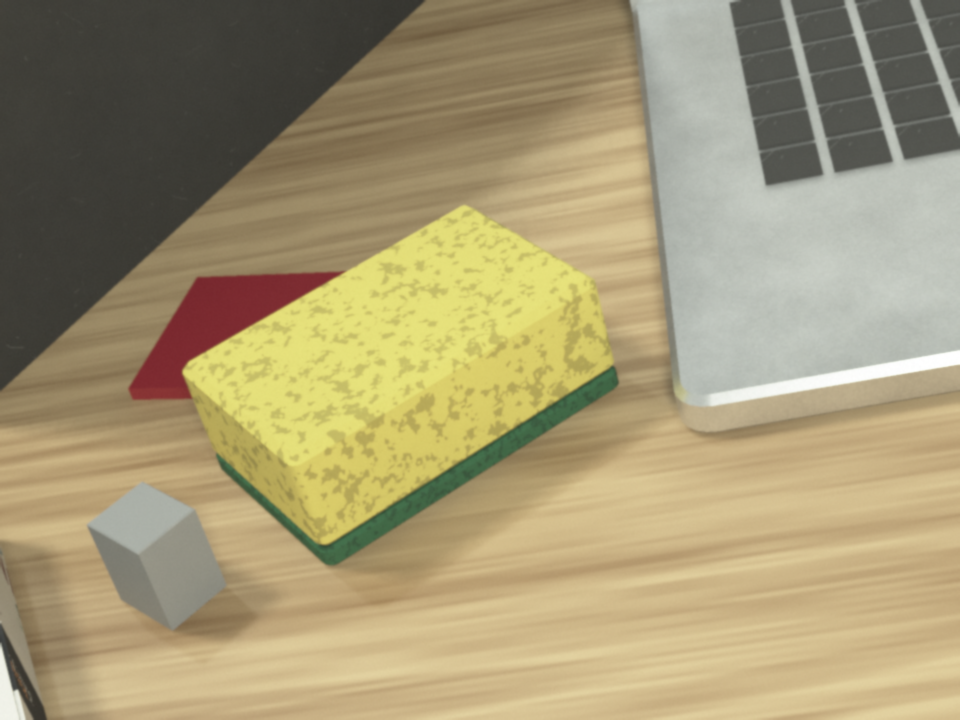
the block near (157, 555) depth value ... 46.0 cm
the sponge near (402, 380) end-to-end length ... 10.5 cm
